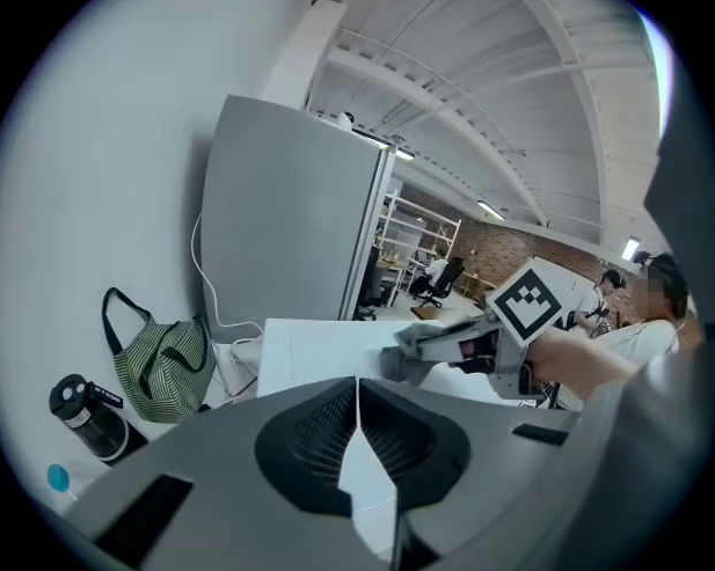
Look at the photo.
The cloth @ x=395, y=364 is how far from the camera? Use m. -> 0.245 m or so.
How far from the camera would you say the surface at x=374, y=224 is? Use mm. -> That's 618 mm.
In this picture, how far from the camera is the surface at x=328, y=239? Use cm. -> Around 56.5 cm.
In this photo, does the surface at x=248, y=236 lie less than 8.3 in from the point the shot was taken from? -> no
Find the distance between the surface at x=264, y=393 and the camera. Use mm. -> 161 mm, roughly.
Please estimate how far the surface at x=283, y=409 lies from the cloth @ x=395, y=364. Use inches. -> roughly 8.4 in
